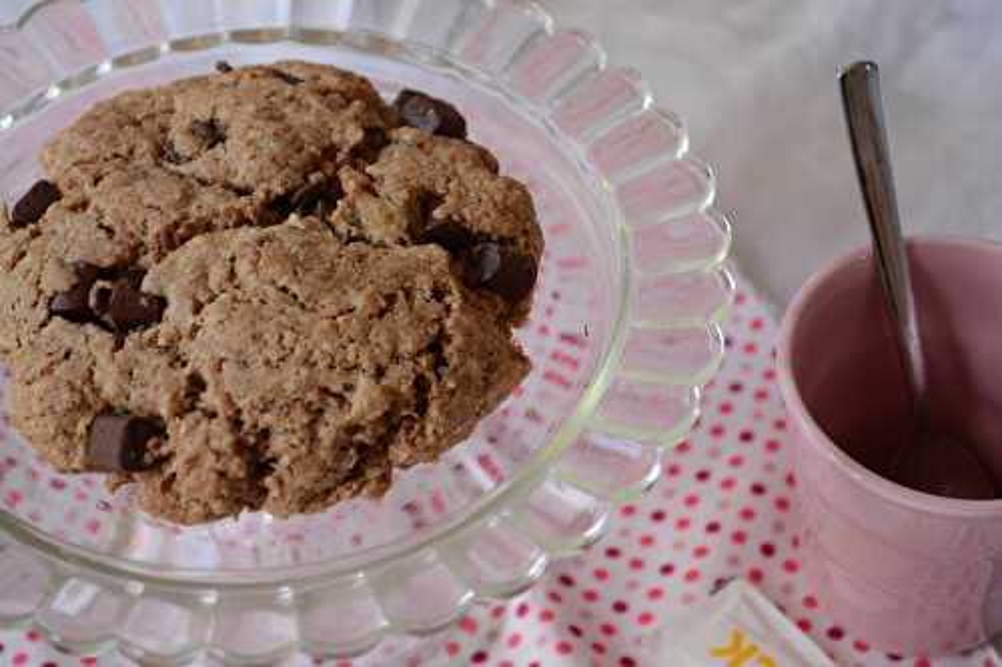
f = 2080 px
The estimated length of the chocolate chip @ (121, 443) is 18 mm.
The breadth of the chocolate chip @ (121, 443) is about 12 mm.
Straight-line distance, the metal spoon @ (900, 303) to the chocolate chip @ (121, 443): 186 mm.
